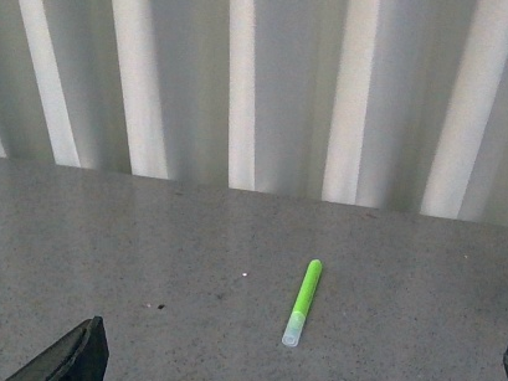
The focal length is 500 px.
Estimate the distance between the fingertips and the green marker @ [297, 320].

The gap is 0.400 metres.

